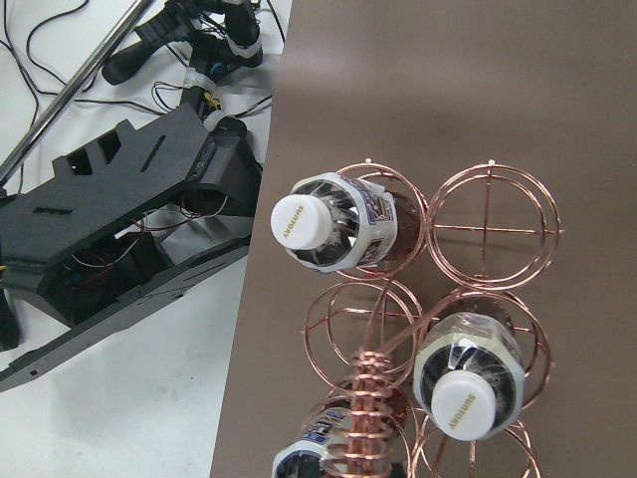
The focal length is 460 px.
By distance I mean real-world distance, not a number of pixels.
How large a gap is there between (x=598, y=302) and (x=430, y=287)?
0.150 m

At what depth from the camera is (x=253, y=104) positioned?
0.596m

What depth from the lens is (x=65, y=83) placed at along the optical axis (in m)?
0.648

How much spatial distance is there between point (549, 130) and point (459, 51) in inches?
4.47

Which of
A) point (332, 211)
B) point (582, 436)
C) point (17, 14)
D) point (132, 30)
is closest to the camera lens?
point (332, 211)

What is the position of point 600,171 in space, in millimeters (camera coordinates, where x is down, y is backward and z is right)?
(-64, -419, 256)

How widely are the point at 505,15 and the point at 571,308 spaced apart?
280 mm

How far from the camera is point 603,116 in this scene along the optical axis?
16.44 inches

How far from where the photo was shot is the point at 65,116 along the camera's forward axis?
0.647 meters

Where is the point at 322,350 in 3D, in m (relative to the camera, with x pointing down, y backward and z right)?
(0.112, -0.479, 0.004)

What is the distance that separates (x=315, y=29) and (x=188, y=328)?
404 millimetres

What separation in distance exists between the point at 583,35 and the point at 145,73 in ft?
1.692

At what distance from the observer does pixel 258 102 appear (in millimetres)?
596

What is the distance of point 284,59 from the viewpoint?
479 millimetres

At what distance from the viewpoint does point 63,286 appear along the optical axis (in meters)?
0.491

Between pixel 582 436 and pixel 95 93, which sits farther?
pixel 95 93

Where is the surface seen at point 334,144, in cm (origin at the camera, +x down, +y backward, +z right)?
(-9.8, -47.1, 1.6)

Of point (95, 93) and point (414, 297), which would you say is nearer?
point (414, 297)

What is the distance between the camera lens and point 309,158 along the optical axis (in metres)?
0.476

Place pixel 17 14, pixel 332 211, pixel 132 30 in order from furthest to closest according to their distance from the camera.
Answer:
pixel 17 14 > pixel 132 30 > pixel 332 211

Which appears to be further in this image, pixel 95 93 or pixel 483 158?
pixel 95 93

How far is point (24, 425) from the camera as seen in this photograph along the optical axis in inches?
26.94

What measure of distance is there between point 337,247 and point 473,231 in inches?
8.19
